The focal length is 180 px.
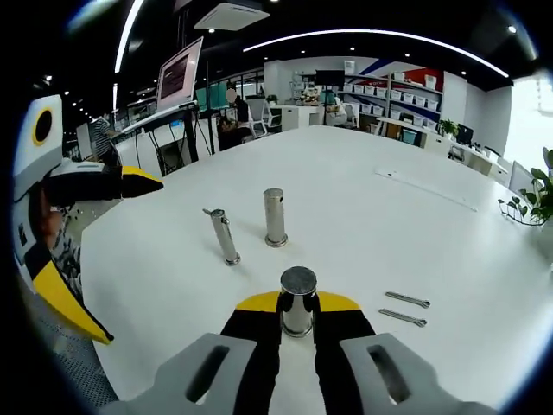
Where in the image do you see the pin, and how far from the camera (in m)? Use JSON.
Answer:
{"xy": [298, 286], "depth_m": 0.092}

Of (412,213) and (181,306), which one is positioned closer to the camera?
(181,306)

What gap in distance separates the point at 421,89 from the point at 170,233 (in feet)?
18.508

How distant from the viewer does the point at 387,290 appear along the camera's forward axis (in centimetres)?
14.8

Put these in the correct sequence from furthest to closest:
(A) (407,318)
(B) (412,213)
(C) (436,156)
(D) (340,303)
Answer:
(C) (436,156)
(B) (412,213)
(A) (407,318)
(D) (340,303)

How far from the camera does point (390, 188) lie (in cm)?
32.4

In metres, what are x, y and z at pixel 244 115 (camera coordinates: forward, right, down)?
(2.087, -0.555, -1.241)

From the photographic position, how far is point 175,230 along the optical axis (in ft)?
0.741

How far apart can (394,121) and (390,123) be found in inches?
67.81

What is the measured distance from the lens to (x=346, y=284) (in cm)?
16.1

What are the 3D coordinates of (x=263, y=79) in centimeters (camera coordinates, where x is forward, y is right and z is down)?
(478.1, -75.2, -430.0)

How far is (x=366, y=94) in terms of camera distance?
3.862m

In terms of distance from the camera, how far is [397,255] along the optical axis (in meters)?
0.184

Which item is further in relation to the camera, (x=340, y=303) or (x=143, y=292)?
(x=143, y=292)

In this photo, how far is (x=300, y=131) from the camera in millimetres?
775

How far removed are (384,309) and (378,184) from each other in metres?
0.270

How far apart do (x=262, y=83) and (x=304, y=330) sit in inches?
256.37

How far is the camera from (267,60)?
180.12 inches
